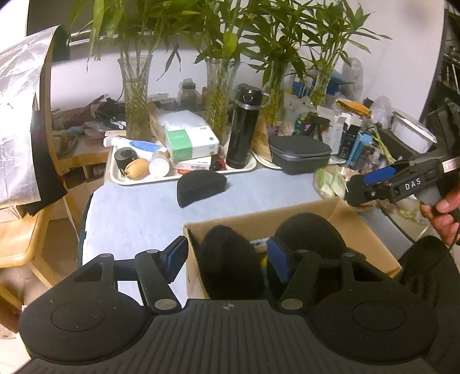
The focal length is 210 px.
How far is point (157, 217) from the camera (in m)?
0.446
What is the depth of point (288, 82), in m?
1.166
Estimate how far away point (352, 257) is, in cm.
8.7
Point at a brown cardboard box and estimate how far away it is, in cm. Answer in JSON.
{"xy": [256, 226], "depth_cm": 28.0}
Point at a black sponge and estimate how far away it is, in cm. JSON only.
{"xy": [198, 185], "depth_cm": 49.5}
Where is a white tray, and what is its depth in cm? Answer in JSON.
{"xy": [117, 178], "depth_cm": 50.5}
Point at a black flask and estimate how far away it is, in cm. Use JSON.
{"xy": [248, 100], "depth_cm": 50.1}
